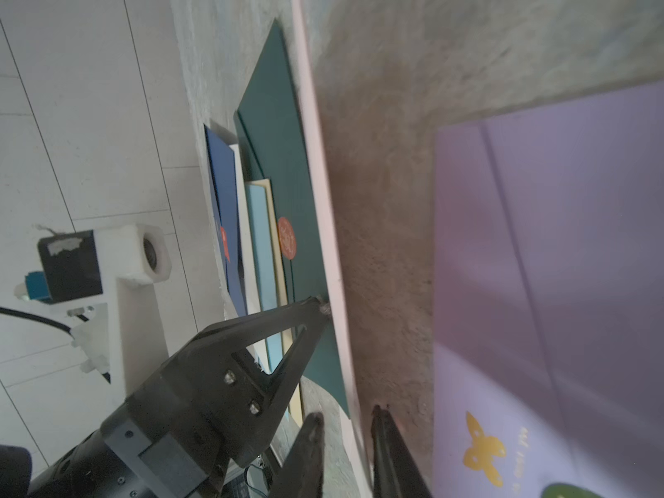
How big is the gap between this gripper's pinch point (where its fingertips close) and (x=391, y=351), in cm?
5.3

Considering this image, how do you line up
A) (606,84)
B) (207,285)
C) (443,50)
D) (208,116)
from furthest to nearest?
(207,285)
(208,116)
(443,50)
(606,84)

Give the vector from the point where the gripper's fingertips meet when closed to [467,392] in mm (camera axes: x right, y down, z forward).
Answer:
(47, -3, 11)

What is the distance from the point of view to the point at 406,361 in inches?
5.11

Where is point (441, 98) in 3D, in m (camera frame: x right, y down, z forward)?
(0.036, -0.045, 0.091)

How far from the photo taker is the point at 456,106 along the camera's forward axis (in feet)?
0.29

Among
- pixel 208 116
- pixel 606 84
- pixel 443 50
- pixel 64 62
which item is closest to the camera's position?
pixel 606 84

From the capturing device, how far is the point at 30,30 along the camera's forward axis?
0.37m

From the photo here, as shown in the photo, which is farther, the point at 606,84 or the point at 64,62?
the point at 64,62

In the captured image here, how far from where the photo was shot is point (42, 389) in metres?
0.46

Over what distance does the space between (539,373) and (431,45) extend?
0.10m

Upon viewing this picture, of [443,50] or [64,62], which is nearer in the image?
[443,50]

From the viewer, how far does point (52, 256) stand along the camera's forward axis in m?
0.15

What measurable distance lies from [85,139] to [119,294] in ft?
1.22

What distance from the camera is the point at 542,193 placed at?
7.2 cm

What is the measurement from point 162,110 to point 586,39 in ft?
1.72

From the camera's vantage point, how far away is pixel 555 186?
0.07m

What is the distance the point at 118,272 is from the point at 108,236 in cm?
1.9

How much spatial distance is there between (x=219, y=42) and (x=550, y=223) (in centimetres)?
28.2

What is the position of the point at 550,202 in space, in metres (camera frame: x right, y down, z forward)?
(0.057, -0.011, 0.070)

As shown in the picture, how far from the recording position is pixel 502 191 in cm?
8.0

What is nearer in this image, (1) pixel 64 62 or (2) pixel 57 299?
(2) pixel 57 299

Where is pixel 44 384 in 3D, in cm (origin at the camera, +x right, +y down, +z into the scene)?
(-45.5, 20.1, 45.6)

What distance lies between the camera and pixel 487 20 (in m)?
0.08

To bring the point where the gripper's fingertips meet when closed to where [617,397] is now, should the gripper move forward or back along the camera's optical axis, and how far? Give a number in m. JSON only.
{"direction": "back", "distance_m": 0.027}

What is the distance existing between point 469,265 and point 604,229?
0.04 meters

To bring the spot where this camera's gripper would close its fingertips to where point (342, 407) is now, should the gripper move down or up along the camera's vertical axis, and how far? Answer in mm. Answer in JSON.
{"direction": "down", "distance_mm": 49}
